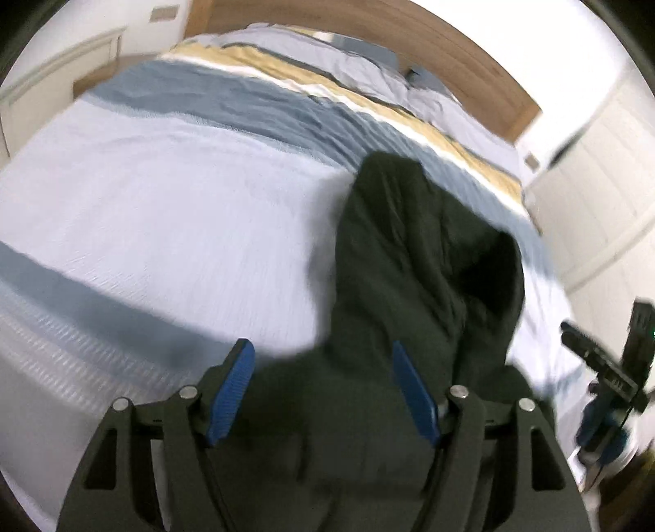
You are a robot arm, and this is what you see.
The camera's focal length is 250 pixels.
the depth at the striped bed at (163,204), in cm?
22.9 centimeters
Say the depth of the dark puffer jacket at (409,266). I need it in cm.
21.9 centimeters
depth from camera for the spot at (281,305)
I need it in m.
0.232 meters
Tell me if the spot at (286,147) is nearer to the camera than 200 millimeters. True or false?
False
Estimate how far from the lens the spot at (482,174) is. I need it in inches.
30.0 inches
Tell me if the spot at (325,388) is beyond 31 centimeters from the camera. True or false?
False
